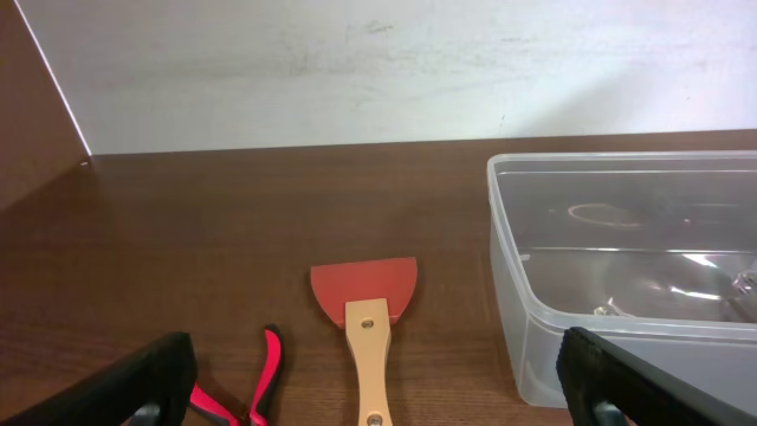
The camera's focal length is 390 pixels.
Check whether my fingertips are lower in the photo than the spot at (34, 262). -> yes
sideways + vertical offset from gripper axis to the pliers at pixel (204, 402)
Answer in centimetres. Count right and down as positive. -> (-11.6, 15.2)
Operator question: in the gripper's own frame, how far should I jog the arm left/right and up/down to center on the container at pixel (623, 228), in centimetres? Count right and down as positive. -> (22.1, 9.1)
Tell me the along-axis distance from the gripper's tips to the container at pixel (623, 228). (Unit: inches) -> 9.2
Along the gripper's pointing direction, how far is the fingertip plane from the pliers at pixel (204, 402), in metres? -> 0.101
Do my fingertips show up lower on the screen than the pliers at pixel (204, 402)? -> no
